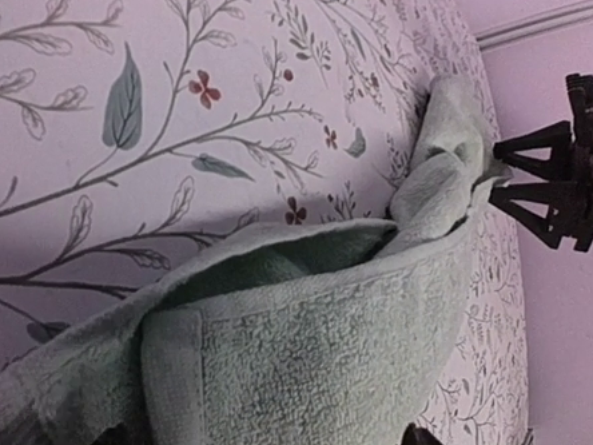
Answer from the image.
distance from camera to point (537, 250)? Looks like 72.0 cm.
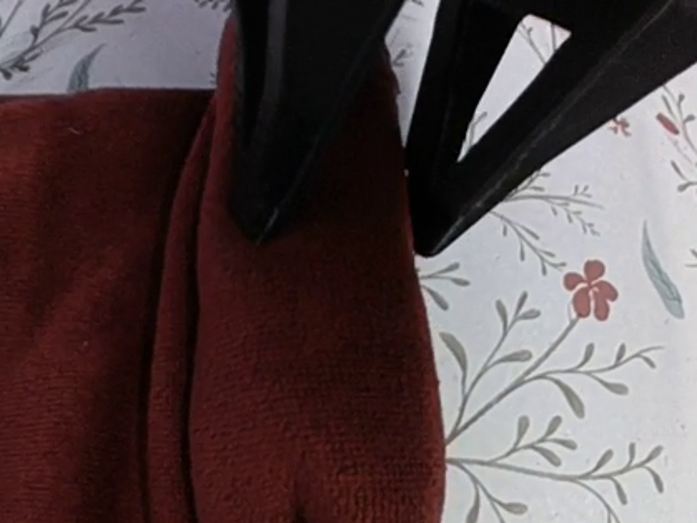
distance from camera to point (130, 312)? Looks like 11.4 cm.
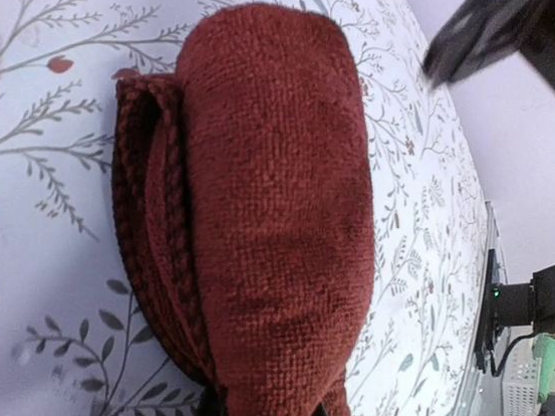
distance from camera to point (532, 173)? Looks like 49.2 cm.
